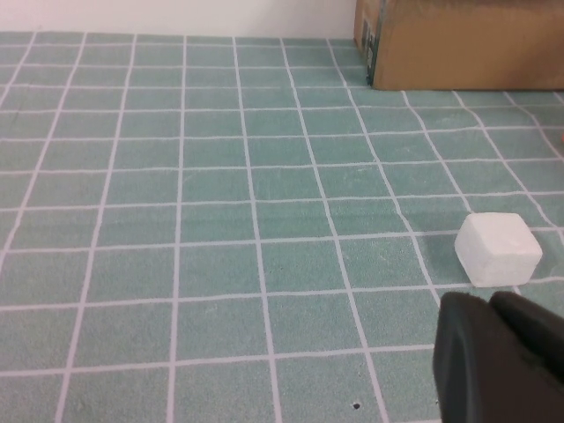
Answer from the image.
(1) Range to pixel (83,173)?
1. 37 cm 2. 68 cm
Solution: 1
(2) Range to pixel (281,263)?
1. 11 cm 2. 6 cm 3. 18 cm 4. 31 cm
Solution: 4
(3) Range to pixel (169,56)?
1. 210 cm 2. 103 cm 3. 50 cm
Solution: 3
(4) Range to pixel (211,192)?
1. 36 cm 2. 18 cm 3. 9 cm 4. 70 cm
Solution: 1
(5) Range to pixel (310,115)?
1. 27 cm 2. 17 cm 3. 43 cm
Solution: 3
